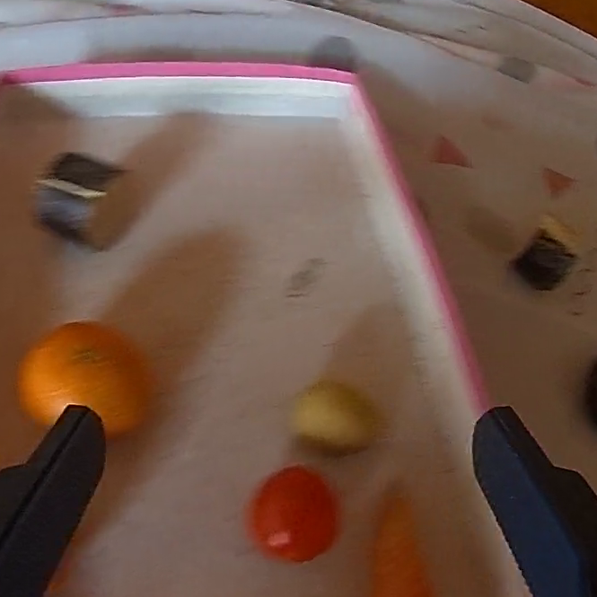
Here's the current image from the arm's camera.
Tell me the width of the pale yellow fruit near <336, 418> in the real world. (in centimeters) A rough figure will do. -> 3 cm, roughly.
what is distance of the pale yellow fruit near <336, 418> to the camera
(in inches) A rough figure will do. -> Roughly 7 in.
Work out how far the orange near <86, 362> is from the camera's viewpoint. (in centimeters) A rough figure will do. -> Roughly 16 cm.
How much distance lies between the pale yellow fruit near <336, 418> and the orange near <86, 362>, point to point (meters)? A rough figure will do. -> approx 0.08 m
